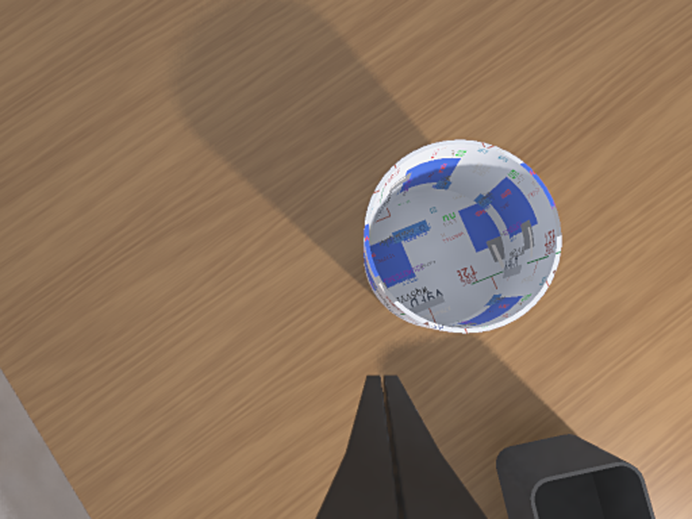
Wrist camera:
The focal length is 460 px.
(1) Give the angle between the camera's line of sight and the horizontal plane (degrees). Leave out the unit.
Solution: 82
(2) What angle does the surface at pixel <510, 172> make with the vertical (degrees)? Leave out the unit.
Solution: 0
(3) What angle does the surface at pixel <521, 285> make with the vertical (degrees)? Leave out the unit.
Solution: 1
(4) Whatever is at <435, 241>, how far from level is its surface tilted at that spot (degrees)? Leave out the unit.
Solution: 0
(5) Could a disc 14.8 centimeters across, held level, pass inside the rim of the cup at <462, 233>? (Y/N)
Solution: N.
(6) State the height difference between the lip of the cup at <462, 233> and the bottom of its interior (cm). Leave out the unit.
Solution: 7.3
